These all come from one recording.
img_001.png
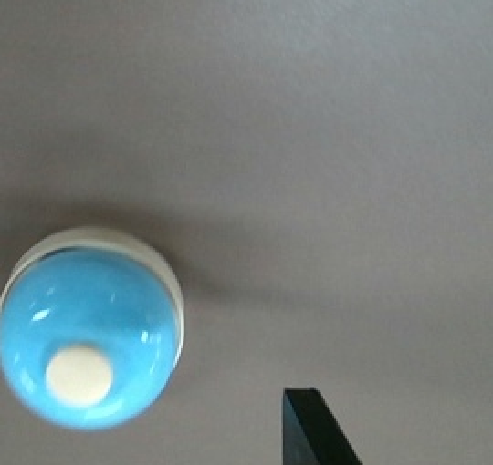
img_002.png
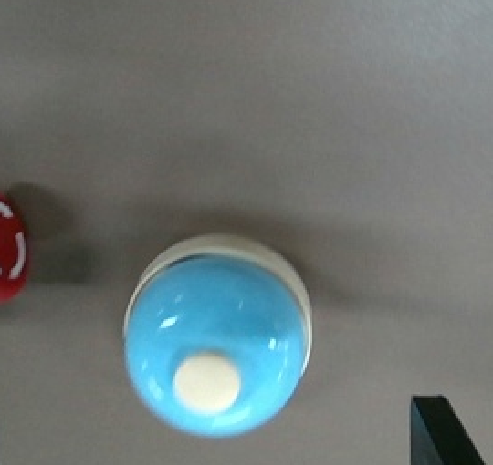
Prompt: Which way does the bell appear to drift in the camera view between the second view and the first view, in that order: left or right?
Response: left

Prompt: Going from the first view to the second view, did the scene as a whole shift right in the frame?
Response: yes

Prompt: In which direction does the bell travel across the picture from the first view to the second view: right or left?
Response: right

